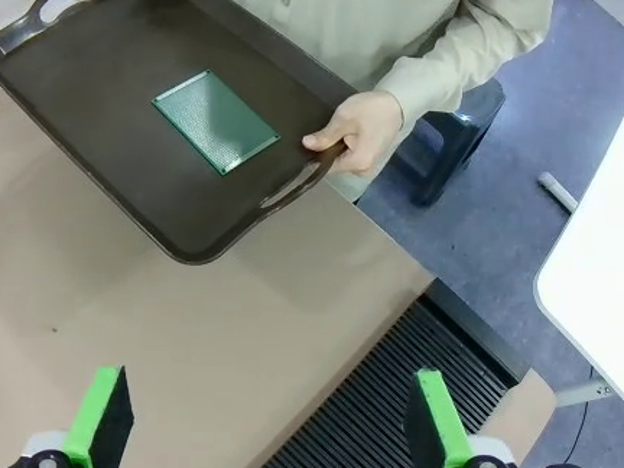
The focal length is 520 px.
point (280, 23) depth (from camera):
63.2 cm.
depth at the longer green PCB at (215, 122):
54.2 cm.
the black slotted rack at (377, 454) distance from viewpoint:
59.0 cm.
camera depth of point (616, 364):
70.4 cm.
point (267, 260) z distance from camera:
67.8 cm.
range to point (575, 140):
207.7 cm.
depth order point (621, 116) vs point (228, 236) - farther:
Point (621, 116).
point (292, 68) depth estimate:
59.7 cm.
